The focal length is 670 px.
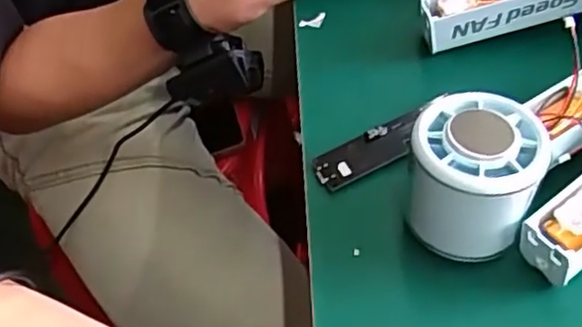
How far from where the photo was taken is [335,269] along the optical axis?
329mm

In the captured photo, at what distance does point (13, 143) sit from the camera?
0.64 metres

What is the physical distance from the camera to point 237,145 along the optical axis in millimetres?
760

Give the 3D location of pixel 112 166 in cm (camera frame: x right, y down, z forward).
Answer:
(-15.1, 0.3, 57.2)

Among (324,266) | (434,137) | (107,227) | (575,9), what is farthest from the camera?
(107,227)

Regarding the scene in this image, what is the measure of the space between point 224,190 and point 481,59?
0.912 ft

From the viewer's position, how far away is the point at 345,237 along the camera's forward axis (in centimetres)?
33.8

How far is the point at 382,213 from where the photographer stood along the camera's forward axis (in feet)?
1.12

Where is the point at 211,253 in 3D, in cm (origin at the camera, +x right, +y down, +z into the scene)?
(-6.9, 7.9, 58.6)

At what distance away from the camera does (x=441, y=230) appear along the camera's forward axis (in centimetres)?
30.0

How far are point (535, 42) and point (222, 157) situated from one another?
0.42 meters

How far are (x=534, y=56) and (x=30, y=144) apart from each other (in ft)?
1.49

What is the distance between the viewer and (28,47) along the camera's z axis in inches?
19.24

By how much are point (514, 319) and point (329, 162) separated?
0.12 meters

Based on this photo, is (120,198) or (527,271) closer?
(527,271)

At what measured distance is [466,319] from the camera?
0.968ft

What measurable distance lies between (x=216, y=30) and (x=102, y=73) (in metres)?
0.09

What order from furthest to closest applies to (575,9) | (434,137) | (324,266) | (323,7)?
(323,7) > (575,9) > (324,266) > (434,137)

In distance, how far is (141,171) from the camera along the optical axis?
57.7 centimetres

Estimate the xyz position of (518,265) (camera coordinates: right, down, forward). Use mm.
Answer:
(107, 48, 316)

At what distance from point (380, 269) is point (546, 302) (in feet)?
0.25

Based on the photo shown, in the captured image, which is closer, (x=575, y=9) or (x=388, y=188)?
(x=388, y=188)

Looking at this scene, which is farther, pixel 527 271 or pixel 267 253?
pixel 267 253
